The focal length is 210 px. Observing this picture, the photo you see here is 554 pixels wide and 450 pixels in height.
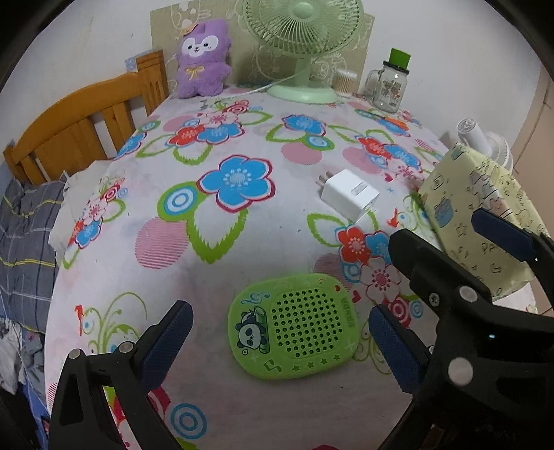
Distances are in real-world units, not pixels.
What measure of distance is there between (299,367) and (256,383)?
1.23 inches

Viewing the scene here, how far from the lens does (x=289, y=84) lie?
400mm

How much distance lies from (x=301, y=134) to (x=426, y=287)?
0.961 feet

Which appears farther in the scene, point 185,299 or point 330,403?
point 185,299

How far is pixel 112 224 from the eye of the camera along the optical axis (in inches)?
7.11

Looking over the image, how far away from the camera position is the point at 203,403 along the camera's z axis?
0.106 meters

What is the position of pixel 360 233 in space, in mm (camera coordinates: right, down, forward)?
(77, -8, 195)

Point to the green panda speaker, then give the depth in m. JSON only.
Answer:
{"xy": [293, 338], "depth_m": 0.132}

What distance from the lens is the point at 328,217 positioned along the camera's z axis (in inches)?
7.99

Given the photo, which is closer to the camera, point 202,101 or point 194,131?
point 194,131

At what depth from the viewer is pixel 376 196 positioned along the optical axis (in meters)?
0.197

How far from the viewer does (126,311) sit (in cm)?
13.5

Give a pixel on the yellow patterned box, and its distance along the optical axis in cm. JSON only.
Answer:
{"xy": [460, 199], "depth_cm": 15.8}

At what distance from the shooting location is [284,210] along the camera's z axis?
0.667ft

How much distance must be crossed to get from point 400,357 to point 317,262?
113 millimetres

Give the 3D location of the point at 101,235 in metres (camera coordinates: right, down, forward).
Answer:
(-0.193, -0.007, 0.172)

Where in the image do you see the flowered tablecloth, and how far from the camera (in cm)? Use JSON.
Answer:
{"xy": [242, 263], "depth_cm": 16.9}

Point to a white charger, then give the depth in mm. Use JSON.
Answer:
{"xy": [350, 195], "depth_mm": 188}

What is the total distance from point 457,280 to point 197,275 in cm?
16.6

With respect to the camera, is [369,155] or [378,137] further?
[378,137]

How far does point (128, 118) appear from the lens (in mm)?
442
